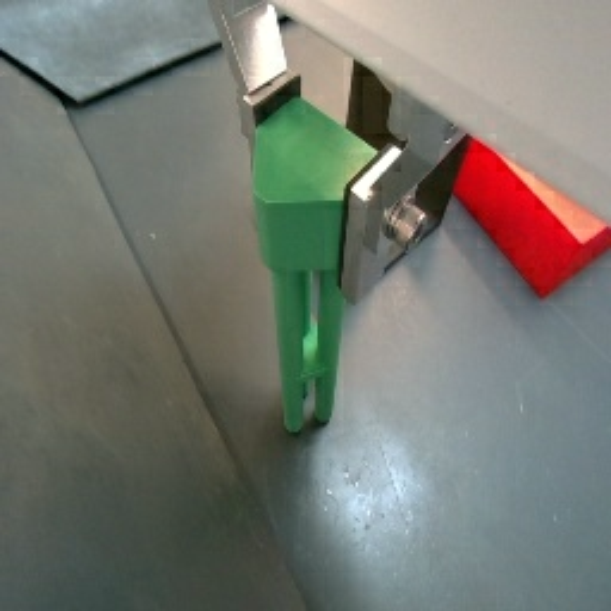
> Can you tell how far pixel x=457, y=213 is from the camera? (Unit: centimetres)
32.4
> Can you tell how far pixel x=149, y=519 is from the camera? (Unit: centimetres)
16.4
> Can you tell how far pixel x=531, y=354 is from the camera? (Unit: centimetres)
26.6
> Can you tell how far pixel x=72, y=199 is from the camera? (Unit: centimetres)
27.4
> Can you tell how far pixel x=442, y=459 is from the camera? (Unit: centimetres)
23.3
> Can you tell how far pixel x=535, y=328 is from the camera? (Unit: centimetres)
27.6
